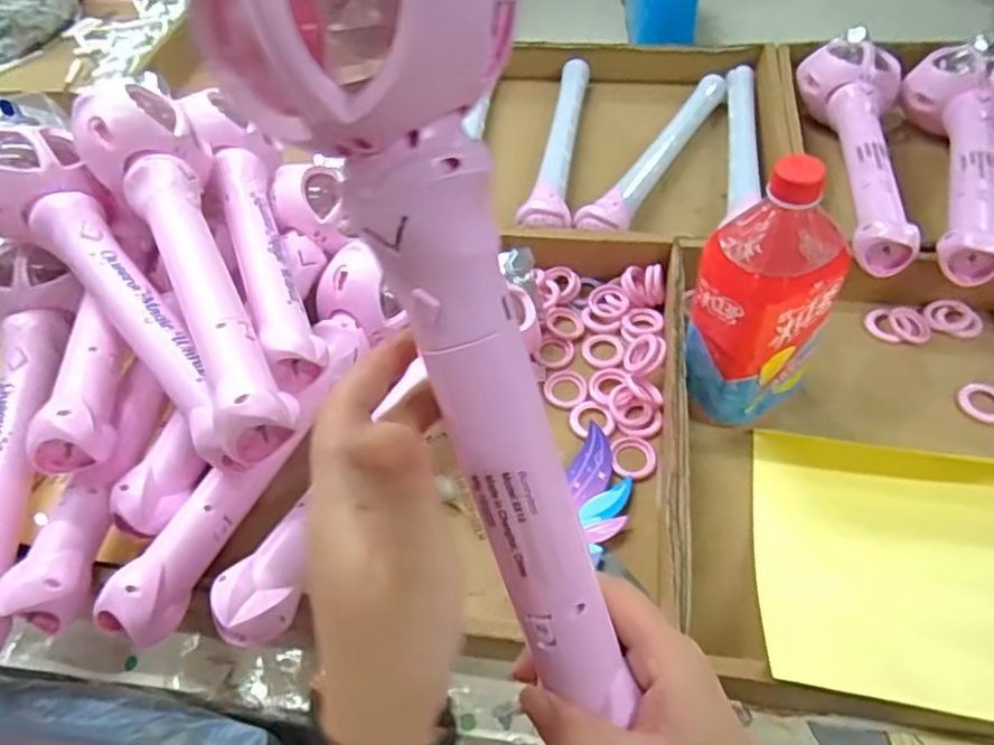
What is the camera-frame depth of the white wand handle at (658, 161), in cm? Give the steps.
Edges: (725, 80), (584, 229)
Actual size across the view ≈ 22.1 cm
Size in the image = sqrt((725 - 584)^2 + (229 - 80)^2) = 205 px
Focal length ≈ 690 px
Depth = focal length * actual size / size in the image = 690 * 22.1 / 205 = 74.4 cm
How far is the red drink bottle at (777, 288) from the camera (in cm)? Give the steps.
Edges: (821, 160), (706, 417)
Actual size across the view ≈ 20.4 cm
Size in the image = sqrt((821 - 706)^2 + (417 - 160)^2) = 282 px
Depth = focal length * actual size / size in the image = 690 * 20.4 / 282 = 49.9 cm
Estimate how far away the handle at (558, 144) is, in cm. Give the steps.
Edges: (567, 61), (547, 226)
Actual size across the view ≈ 18.5 cm
Size in the image = sqrt((567 - 547)^2 + (226 - 61)^2) = 166 px
Depth = focal length * actual size / size in the image = 690 * 18.5 / 166 = 76.9 cm
